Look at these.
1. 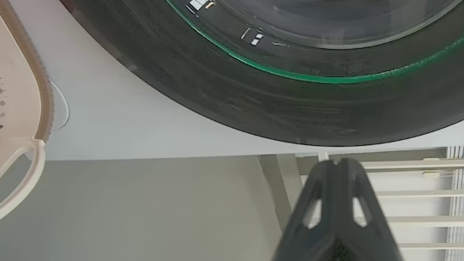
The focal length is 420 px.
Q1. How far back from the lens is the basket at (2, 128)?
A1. 0.520 metres

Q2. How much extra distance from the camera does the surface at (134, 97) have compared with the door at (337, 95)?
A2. 0.120 metres

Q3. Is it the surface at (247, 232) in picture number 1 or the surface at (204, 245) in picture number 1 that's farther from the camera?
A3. the surface at (247, 232) in picture number 1

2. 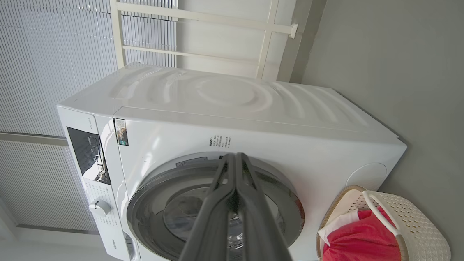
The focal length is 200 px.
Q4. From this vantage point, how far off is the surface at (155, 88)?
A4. 0.662 metres

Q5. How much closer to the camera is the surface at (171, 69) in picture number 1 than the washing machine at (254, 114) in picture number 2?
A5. 0.147 metres

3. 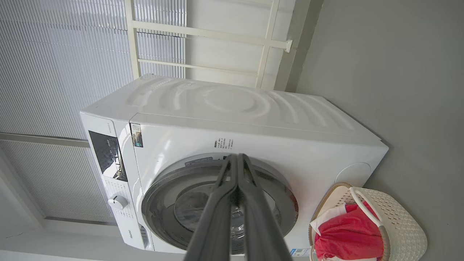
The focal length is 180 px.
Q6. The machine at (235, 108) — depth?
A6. 0.634 metres

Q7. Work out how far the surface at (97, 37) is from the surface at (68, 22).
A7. 0.198 metres

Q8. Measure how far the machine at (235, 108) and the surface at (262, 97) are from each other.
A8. 0.211 metres

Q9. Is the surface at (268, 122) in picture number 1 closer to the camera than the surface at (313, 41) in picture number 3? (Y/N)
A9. Y

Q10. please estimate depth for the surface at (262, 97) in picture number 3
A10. 0.787 metres

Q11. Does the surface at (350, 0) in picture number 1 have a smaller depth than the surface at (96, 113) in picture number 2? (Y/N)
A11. Y

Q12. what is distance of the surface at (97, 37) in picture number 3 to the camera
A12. 1.180 metres

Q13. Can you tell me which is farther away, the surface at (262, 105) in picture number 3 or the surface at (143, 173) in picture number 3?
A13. the surface at (262, 105) in picture number 3

